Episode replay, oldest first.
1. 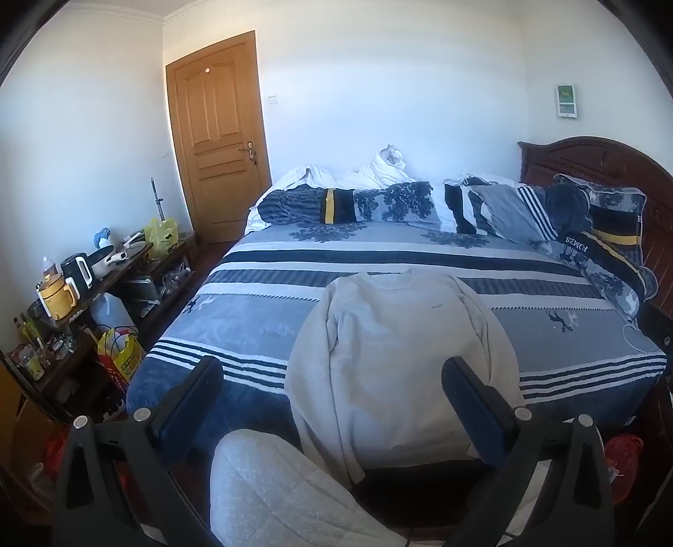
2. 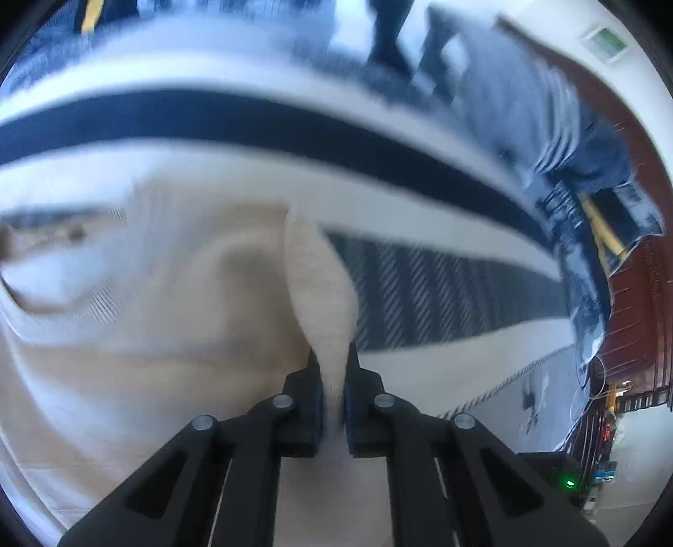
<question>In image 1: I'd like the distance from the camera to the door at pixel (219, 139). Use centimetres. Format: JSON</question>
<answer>{"answer_cm": 196.6}</answer>
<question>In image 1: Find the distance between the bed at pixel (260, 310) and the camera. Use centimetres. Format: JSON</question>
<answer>{"answer_cm": 72.2}</answer>
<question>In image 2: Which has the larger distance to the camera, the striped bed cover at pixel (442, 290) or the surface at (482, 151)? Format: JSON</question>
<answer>{"answer": "surface at (482, 151)"}</answer>
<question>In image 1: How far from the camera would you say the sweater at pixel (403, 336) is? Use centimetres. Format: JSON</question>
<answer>{"answer_cm": 56.7}</answer>
